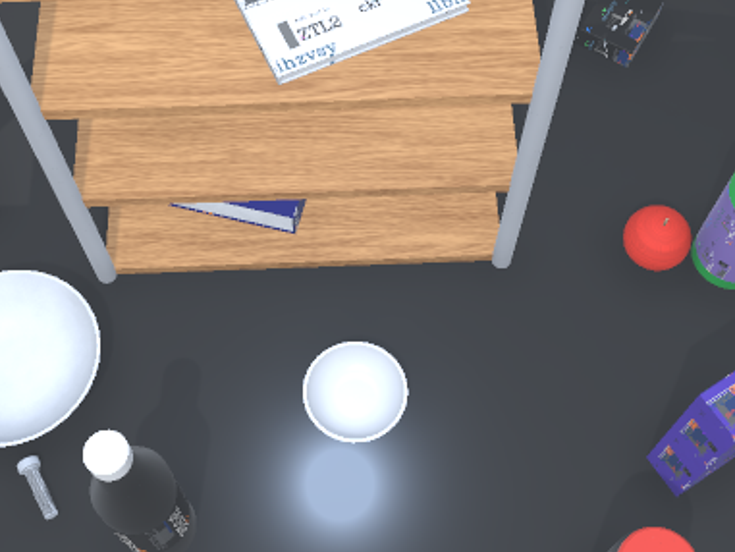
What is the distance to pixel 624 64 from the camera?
1146mm

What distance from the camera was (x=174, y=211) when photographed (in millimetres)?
1064

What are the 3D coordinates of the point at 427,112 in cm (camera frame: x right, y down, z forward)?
(5.1, -13.9, 95.1)

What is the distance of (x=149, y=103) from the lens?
0.79 metres

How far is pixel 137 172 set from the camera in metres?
0.93

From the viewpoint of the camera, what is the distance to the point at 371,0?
81.9 centimetres

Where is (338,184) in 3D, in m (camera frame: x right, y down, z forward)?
(-0.024, -0.076, 0.922)

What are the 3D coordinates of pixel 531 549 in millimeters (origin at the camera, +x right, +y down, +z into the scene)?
(136, 226, 952)

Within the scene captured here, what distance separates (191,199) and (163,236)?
0.14 meters

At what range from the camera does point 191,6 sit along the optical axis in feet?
2.72

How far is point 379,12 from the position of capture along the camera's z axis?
81.5 centimetres

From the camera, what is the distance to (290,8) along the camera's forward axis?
816 millimetres

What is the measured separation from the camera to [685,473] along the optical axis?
0.93 metres
